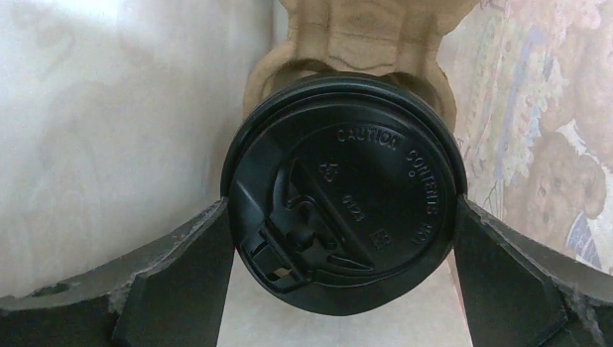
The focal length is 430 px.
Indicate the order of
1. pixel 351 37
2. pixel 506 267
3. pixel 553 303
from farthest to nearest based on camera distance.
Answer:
1. pixel 351 37
2. pixel 506 267
3. pixel 553 303

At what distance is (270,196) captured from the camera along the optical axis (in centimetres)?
14.1

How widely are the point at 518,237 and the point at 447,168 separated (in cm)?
3.7

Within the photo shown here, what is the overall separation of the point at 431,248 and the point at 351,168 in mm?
39

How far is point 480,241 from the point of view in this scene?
0.112 meters

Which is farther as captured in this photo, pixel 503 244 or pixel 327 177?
pixel 327 177

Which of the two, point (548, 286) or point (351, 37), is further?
point (351, 37)

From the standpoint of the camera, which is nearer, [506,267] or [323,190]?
[506,267]

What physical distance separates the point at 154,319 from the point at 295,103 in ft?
0.244

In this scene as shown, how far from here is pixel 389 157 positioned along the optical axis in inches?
5.26

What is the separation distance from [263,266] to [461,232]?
67mm

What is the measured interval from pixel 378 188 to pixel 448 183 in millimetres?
23

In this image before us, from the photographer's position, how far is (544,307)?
75 millimetres

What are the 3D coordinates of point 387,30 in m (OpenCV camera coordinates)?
(0.031, -0.055, 0.160)

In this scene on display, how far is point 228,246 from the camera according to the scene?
0.137m

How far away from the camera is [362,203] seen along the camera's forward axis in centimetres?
13.9

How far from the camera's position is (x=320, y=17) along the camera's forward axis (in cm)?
16.1

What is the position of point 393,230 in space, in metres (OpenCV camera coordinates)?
(0.029, 0.019, 0.141)

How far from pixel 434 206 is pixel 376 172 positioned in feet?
0.074

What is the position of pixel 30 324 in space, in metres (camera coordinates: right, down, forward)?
(-0.033, 0.018, 0.055)

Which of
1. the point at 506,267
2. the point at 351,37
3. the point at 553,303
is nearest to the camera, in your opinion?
the point at 553,303

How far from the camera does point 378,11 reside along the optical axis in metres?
0.158

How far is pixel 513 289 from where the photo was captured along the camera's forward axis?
0.294ft
